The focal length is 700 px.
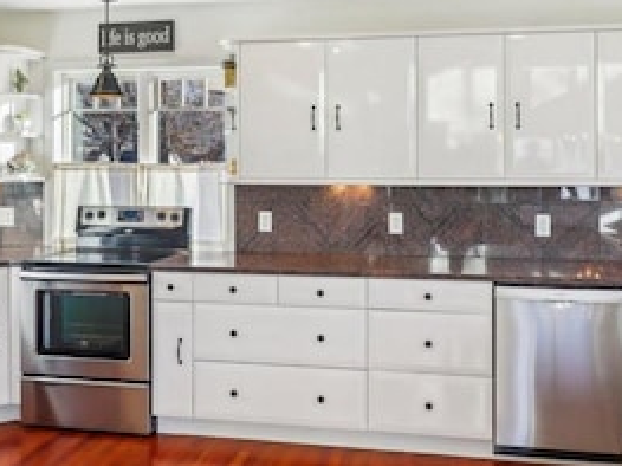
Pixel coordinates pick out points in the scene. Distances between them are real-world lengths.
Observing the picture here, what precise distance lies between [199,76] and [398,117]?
1.31 metres

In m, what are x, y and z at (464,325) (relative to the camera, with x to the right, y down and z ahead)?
(0.74, 0.43, 3.43)

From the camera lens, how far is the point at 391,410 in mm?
3531

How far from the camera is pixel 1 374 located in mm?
3855

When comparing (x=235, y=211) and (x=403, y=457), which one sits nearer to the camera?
(x=403, y=457)

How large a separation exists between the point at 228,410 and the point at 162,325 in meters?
0.55

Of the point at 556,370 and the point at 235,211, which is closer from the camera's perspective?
the point at 556,370

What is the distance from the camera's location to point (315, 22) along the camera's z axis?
410cm

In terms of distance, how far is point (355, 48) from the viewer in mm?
3720

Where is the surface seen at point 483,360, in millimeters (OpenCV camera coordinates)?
(827, 601, 3426)

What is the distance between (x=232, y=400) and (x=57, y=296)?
108cm

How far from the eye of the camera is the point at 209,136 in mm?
4274

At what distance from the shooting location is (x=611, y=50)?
3.46 metres

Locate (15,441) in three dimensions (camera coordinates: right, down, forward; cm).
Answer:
(-152, 106, 371)

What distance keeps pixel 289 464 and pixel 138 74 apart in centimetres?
246

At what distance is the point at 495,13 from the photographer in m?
3.88

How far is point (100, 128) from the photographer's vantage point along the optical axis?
4386 millimetres

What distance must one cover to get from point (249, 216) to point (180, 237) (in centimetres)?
44

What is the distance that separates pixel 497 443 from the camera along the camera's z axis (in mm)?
3456

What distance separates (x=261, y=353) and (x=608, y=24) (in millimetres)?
2442

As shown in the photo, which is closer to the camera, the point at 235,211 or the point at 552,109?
the point at 552,109
